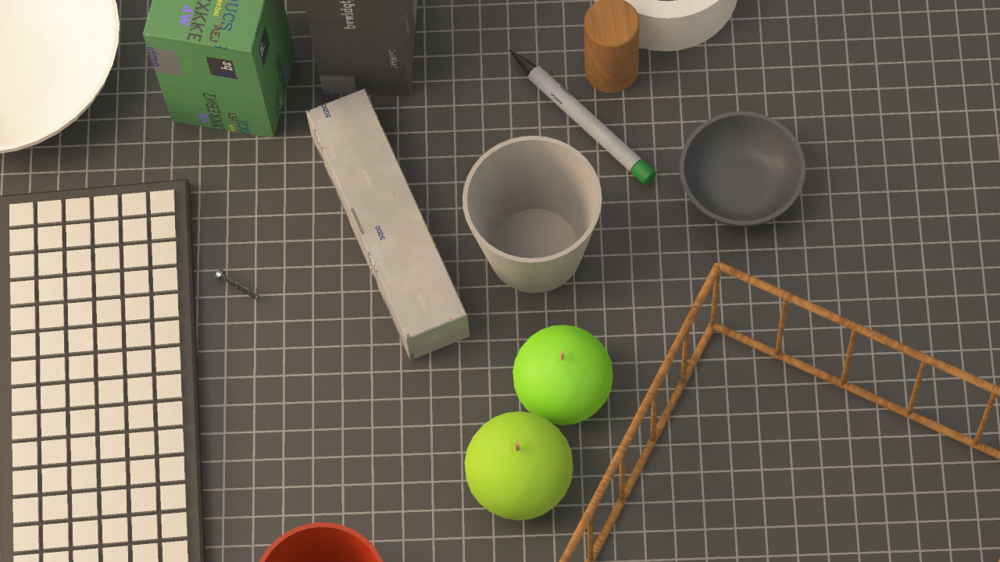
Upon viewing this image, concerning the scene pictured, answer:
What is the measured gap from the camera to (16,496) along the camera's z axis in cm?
175.2

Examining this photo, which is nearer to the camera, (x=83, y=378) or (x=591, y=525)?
(x=591, y=525)

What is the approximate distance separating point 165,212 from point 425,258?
184mm

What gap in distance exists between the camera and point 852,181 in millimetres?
1831

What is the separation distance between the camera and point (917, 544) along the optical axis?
173.2 centimetres

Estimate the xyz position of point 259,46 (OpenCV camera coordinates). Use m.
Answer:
(-0.156, -0.152, 1.763)

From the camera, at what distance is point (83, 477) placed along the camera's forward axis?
1752 millimetres

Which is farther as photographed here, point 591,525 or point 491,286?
point 491,286

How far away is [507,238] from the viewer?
1820 mm

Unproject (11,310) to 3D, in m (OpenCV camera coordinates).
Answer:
(-0.323, 0.019, 1.799)

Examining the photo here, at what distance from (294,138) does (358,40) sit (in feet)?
0.33

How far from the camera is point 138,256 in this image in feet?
5.94

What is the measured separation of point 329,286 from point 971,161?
44.0cm

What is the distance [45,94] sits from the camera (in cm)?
187.5

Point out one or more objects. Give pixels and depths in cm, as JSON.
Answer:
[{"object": "marker", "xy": [587, 120], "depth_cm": 184.3}, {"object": "bolt", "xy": [234, 283], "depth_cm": 181.3}]

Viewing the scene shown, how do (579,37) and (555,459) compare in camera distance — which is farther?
(579,37)

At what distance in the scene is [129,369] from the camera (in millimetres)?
1780

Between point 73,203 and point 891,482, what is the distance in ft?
1.88
